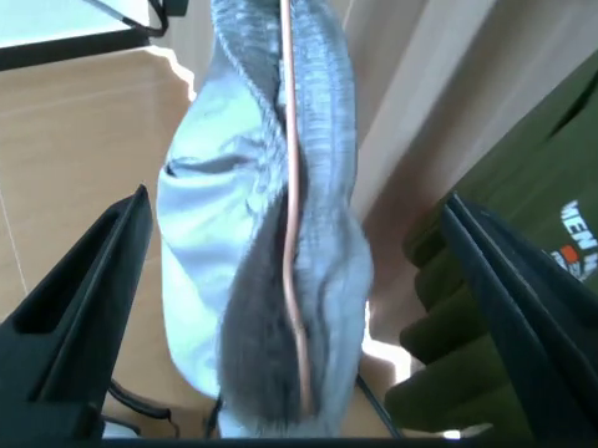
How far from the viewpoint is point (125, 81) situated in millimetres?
1613

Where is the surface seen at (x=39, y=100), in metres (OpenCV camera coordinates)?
(-0.999, -0.478, 1.478)

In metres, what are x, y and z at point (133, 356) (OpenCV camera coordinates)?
(-0.417, 0.336, 0.992)

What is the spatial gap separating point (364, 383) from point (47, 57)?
1.769 meters

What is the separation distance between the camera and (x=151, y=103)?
1554 millimetres

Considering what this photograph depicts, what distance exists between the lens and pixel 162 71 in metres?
1.671

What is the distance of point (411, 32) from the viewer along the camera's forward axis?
2.116 ft

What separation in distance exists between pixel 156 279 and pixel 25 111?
906 millimetres

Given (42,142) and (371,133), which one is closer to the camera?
(371,133)

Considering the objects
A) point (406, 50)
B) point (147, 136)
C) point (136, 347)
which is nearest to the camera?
point (406, 50)

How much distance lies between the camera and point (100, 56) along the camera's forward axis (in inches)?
66.19

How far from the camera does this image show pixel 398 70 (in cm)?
69.5

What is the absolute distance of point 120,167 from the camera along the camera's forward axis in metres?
1.352

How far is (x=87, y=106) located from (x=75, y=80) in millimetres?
177

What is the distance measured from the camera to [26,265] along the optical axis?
1091mm

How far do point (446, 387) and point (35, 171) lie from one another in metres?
1.386

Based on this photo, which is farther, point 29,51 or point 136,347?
point 29,51

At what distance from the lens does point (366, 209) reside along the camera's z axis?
932 mm

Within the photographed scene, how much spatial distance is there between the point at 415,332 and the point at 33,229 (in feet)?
3.752

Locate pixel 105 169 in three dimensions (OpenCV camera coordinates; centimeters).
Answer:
(-66.3, -18.6, 133.9)

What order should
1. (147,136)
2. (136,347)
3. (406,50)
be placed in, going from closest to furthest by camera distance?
1. (406,50)
2. (136,347)
3. (147,136)

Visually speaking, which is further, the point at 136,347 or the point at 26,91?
the point at 26,91
